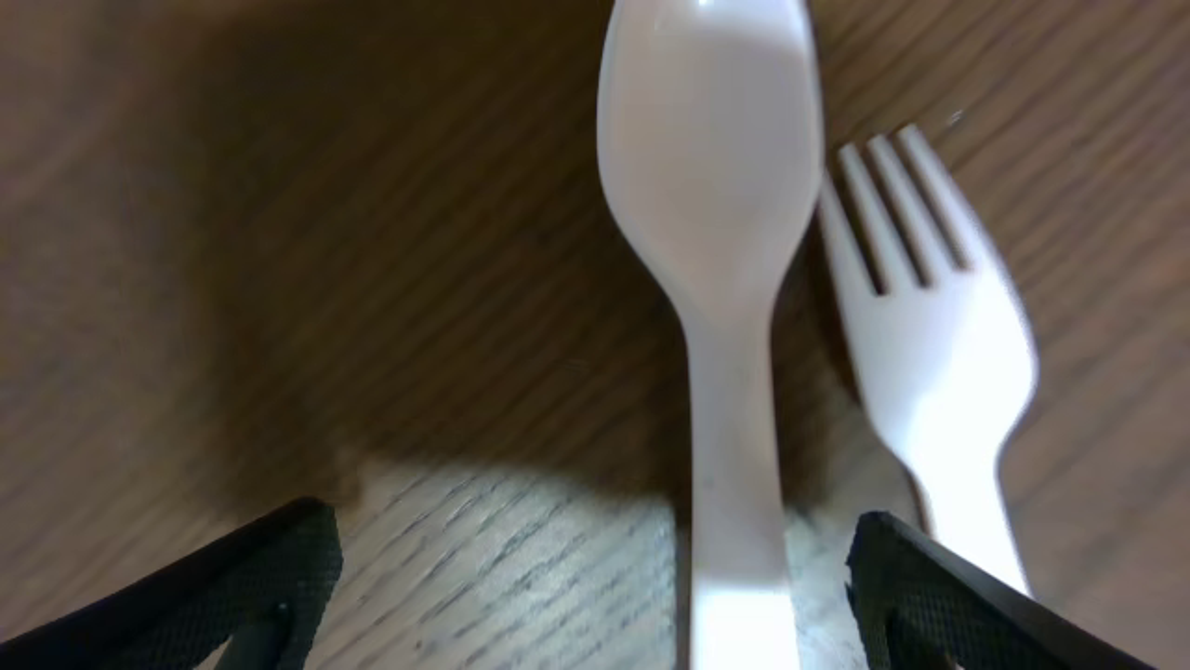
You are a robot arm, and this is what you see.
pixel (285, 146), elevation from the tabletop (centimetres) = 0
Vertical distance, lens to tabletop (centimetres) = 10
